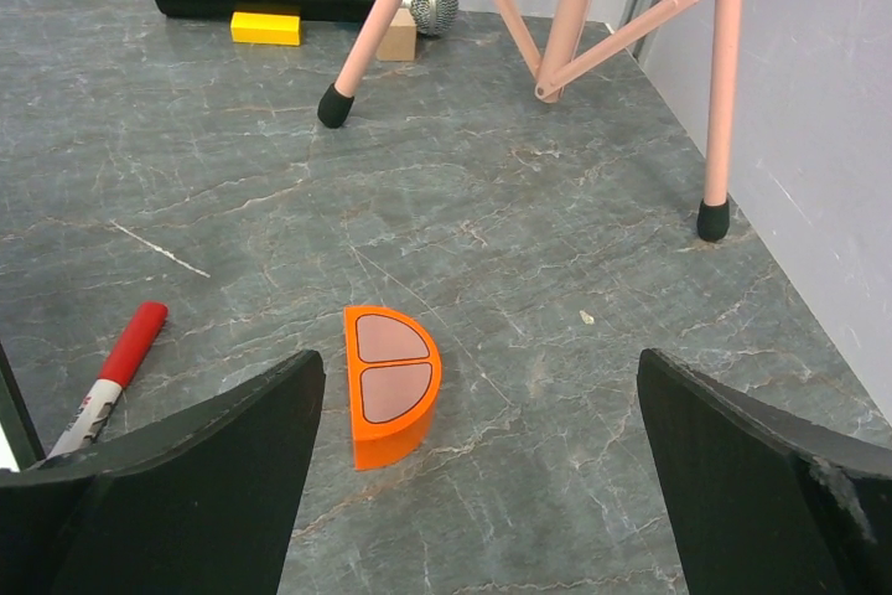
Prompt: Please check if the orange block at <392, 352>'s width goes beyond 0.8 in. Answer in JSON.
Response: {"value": true}

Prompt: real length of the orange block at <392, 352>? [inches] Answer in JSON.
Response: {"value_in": 2.5}

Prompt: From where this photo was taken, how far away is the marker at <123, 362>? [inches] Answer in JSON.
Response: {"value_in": 9.0}

